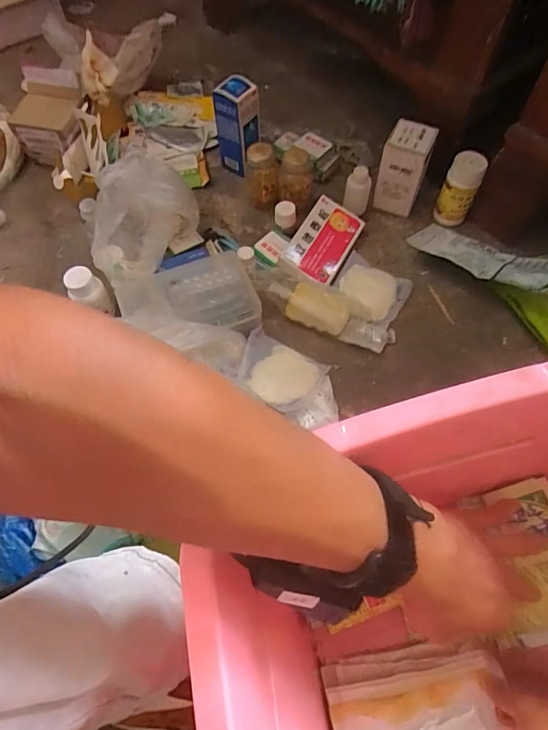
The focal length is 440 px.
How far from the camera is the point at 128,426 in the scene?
13.7 centimetres

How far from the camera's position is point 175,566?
0.36 meters

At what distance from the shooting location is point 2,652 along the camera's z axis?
0.691 feet

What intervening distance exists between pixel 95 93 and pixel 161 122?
119 mm

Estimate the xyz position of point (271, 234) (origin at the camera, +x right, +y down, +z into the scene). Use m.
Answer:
(-0.003, -0.196, 0.660)

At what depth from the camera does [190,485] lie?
15.4cm

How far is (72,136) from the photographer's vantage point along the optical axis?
2.417 ft

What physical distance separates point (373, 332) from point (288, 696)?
427 millimetres

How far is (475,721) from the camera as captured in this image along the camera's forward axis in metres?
0.35

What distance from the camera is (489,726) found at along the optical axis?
0.34 meters

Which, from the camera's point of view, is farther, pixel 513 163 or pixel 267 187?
pixel 267 187

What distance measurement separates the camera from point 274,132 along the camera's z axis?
0.74m

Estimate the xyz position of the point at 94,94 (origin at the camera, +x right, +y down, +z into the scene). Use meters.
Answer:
(-0.292, -0.440, 0.716)

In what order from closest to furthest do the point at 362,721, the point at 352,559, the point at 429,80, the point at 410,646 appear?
the point at 352,559, the point at 362,721, the point at 410,646, the point at 429,80

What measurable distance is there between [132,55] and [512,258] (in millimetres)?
731

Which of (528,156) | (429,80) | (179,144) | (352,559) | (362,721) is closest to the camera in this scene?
(352,559)

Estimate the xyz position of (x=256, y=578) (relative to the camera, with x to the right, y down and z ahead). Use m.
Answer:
(-0.010, 0.121, 0.250)

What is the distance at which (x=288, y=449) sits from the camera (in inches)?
7.38

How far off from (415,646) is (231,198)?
65.2cm

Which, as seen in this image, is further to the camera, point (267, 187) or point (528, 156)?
point (267, 187)

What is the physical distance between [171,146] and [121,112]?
0.399 ft

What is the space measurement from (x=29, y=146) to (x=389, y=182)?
2.004 ft

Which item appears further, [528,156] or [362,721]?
[528,156]
